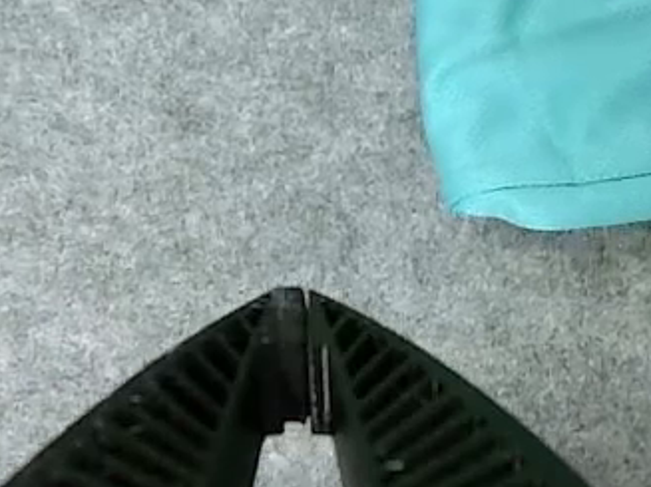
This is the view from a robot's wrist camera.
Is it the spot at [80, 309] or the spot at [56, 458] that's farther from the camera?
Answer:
The spot at [80, 309].
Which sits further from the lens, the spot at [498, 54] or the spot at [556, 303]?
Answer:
The spot at [556, 303].
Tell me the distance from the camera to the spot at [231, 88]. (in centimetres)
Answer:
22.8cm.
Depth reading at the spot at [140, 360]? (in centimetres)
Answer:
24.3cm.
